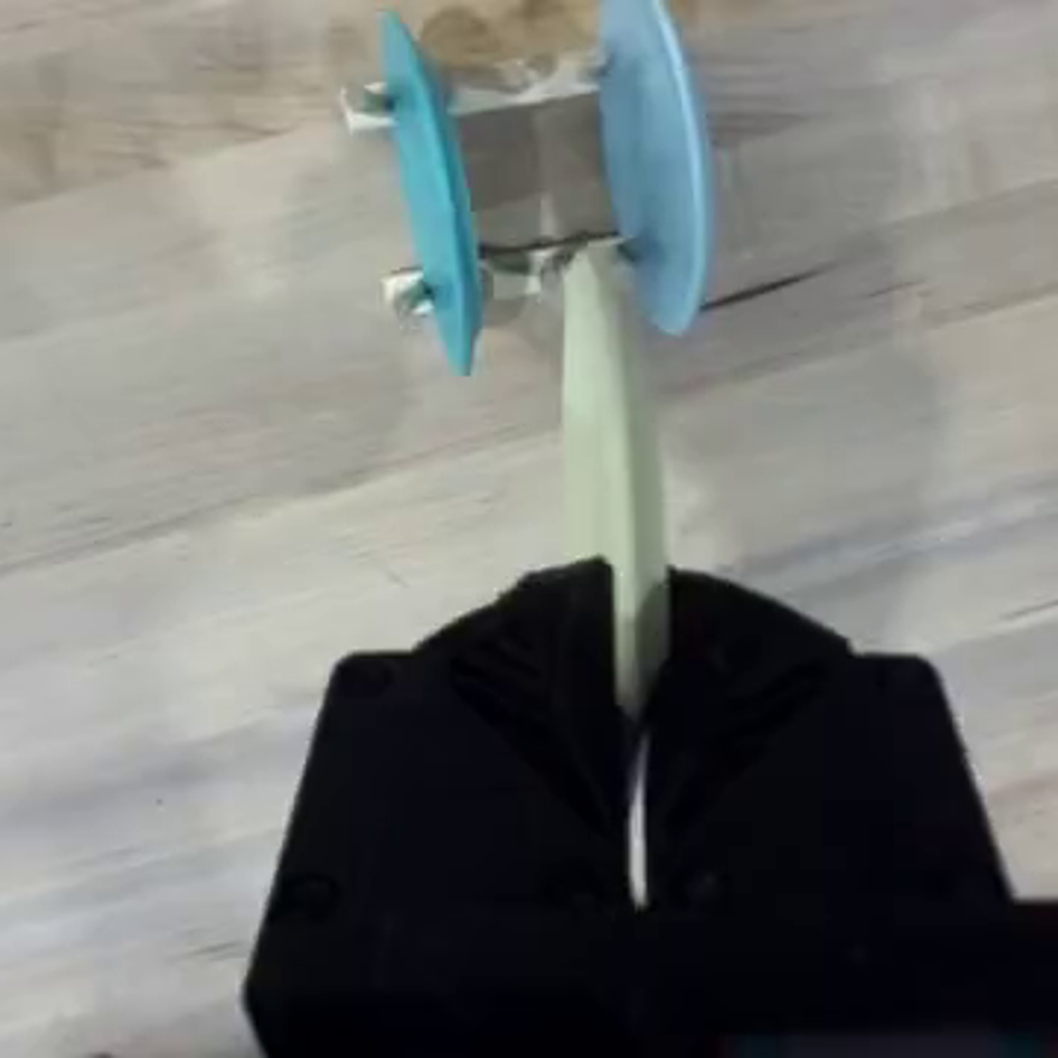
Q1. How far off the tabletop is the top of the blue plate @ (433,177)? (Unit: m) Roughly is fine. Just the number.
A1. 0.12

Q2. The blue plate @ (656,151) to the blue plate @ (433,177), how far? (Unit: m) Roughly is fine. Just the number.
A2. 0.08

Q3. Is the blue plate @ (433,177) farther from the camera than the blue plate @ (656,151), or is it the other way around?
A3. blue plate @ (656,151)

